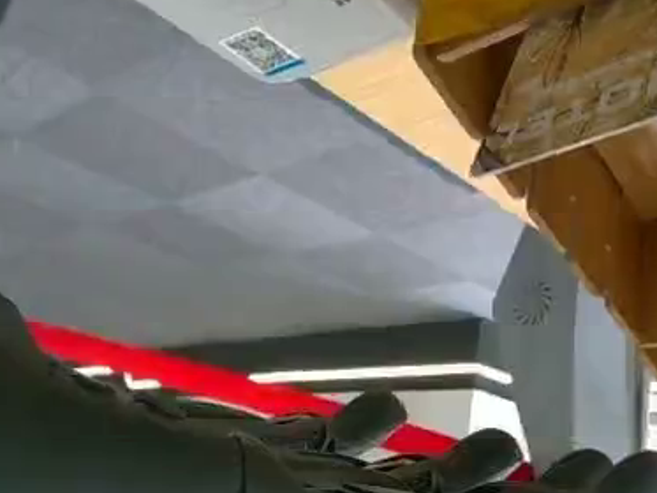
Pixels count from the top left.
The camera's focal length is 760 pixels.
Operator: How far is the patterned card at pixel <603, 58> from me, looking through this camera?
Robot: around 15.8 cm
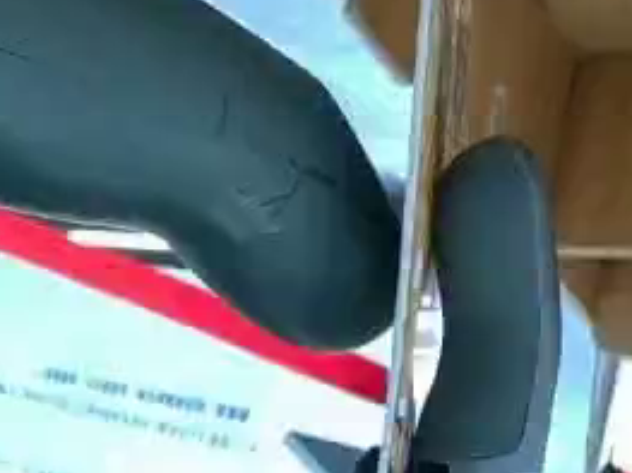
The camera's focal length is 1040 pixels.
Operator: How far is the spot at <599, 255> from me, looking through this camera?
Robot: around 23.8 cm
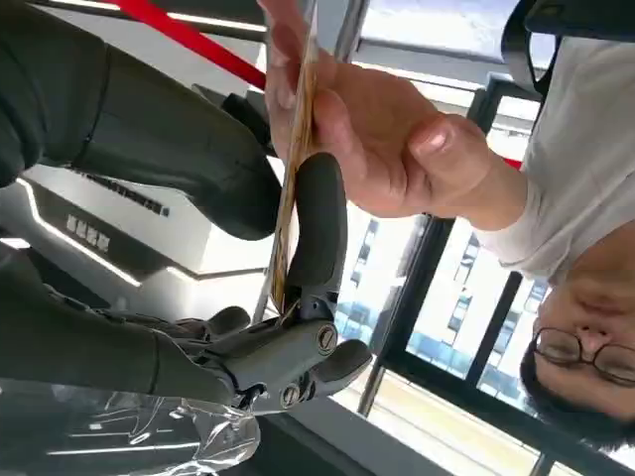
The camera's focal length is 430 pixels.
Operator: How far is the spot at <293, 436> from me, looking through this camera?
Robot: around 343.4 cm
